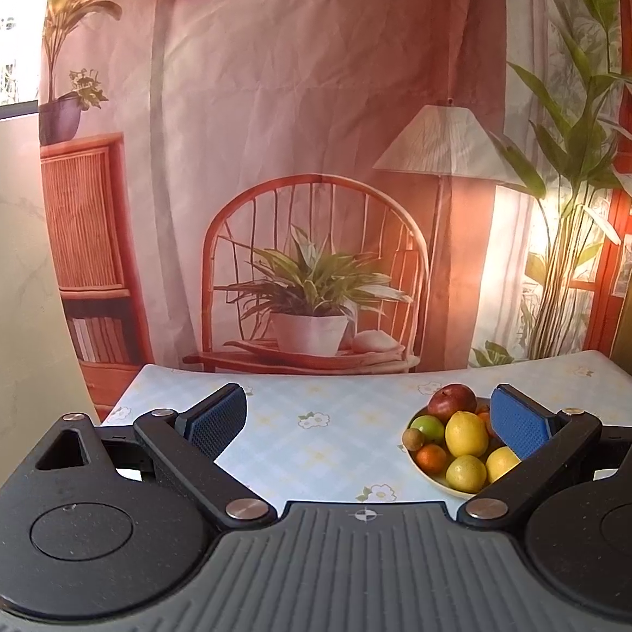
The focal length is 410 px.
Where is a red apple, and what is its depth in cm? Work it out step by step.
Position in the image: (454, 397)
Edge pixels: (427, 411), (474, 393)
Size in the image = √((474 - 427)² + (411 - 393)²) = 50 px
Physical size ≈ 6.8 cm
Distance = focal length × physical size / size in the image = 410 × 6.8 / 50 = 55.8 cm
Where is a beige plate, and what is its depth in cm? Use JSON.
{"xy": [439, 483], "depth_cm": 43.9}
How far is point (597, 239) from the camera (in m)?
0.744
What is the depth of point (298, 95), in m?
0.581
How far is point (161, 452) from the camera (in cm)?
7.5
